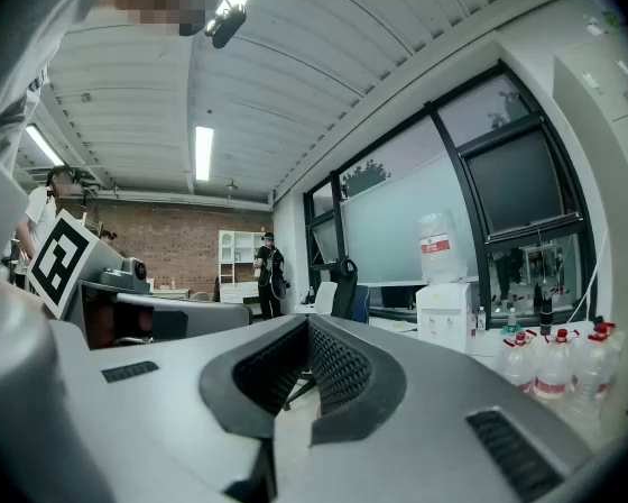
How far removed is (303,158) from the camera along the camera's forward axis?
2.66m

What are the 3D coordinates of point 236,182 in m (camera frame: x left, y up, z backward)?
(1.614, 1.405, -3.112)

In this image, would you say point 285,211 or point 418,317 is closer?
point 418,317

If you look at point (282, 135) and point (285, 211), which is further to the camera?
point (285, 211)

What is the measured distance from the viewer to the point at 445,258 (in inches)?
33.94

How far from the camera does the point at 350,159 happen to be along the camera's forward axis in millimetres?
2317

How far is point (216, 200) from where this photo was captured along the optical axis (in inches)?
125.31

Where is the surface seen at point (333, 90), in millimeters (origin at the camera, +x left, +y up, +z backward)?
(-230, 1783, -1398)

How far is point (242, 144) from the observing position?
2091 millimetres

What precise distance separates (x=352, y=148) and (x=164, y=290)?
13.514 feet

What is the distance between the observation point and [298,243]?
3.21m

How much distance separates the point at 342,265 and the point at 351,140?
1.71m

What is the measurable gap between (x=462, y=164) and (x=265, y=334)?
72.48 inches

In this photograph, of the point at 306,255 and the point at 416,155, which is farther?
the point at 306,255

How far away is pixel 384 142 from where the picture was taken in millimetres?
1816

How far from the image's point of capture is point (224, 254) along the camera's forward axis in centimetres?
330.5

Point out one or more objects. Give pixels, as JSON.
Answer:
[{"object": "water dispenser", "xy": [449, 316]}]

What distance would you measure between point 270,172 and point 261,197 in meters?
1.05
